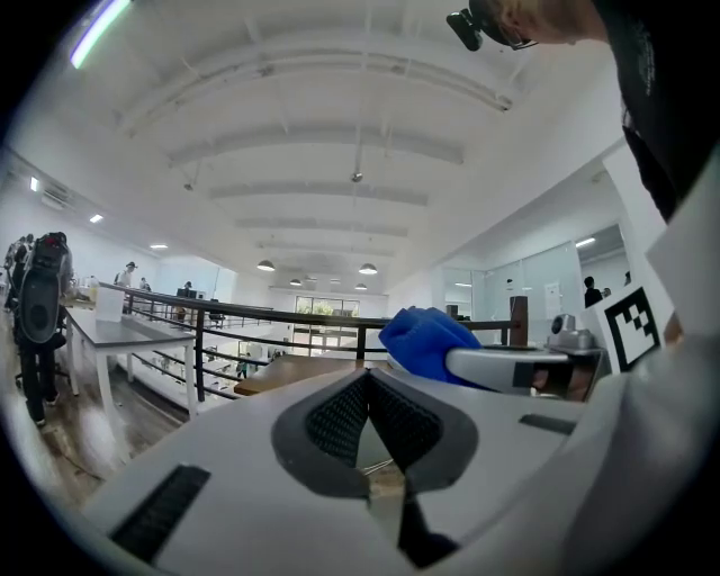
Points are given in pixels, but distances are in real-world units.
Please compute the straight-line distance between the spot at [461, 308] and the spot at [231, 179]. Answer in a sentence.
In the real scene, the spot at [461, 308] and the spot at [231, 179] are separated by 243.6 in, point to point.
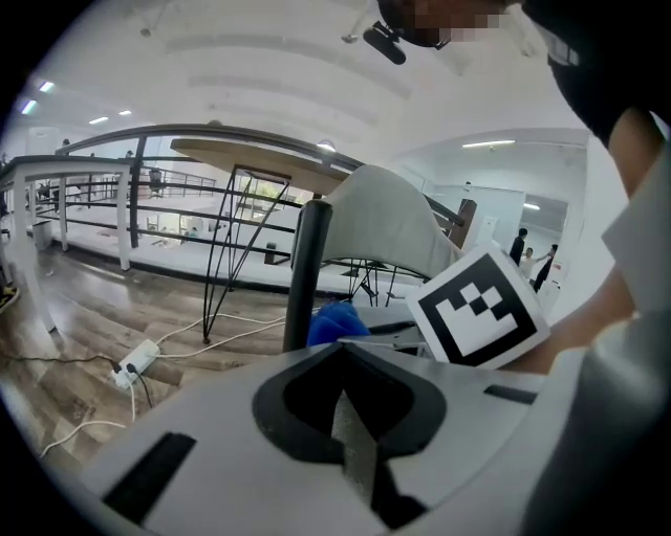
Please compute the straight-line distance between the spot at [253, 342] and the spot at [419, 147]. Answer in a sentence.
In the real scene, the spot at [253, 342] and the spot at [419, 147] are separated by 134.3 in, point to point.
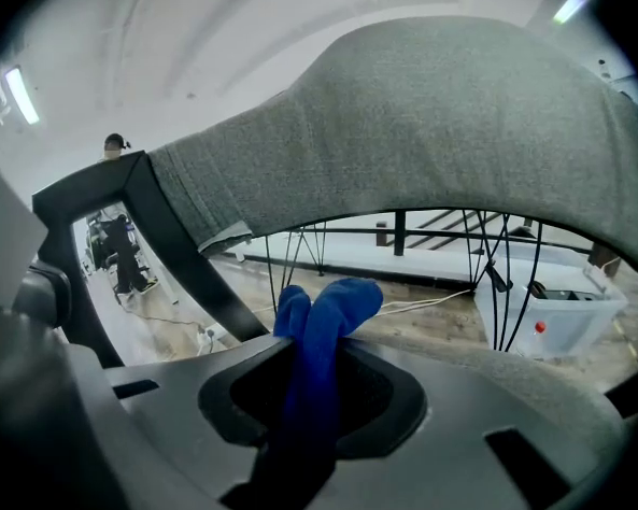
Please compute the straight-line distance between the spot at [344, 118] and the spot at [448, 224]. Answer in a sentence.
In the real scene, the spot at [344, 118] and the spot at [448, 224] are separated by 87.4 in, point to point.
